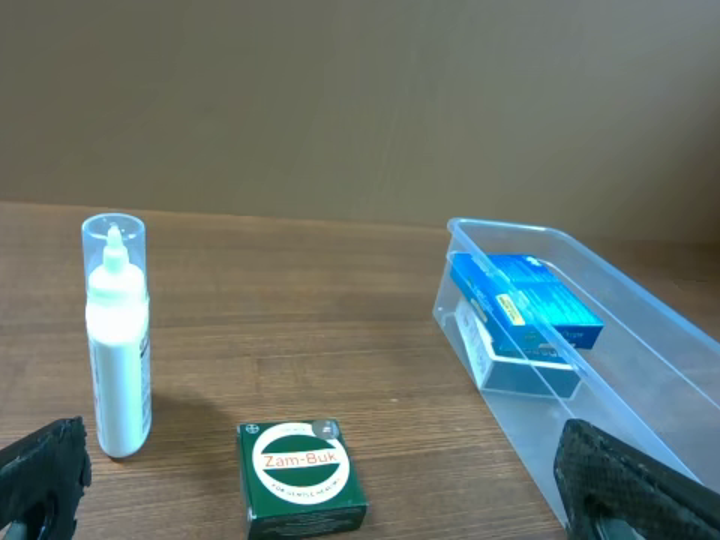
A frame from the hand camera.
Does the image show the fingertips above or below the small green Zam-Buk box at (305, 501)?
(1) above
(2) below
(1)
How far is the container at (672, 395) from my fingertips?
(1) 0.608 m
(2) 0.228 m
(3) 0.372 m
(3)
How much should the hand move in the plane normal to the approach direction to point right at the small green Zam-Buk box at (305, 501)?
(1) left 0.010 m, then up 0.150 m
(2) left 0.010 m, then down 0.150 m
(2)
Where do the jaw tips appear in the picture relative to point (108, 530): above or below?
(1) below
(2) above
(2)
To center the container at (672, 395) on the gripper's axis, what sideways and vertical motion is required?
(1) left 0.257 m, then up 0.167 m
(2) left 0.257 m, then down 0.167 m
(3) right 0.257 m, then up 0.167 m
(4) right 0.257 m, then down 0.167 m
(4)
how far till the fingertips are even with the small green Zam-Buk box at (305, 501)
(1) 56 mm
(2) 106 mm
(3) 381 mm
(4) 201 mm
(2)
